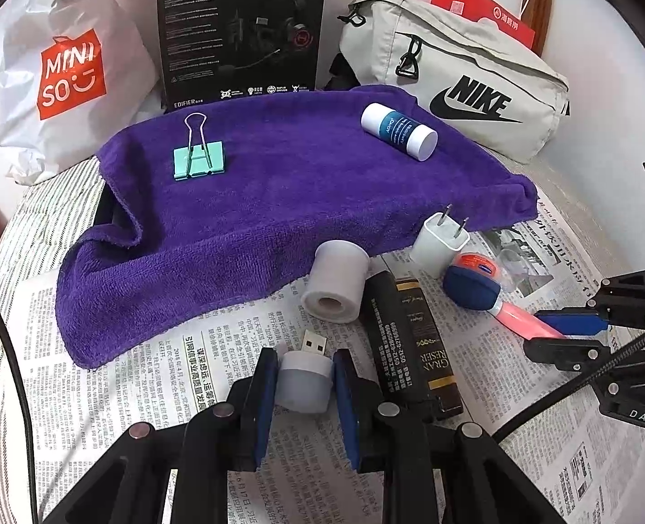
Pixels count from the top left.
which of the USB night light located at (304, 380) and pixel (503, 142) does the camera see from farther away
pixel (503, 142)

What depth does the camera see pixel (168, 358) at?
roughly 0.115 metres

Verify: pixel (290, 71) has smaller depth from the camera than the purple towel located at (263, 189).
no

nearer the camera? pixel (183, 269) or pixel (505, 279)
pixel (183, 269)

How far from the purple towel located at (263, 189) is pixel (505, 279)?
roughly 0.191 metres

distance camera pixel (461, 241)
roughly 0.152 metres

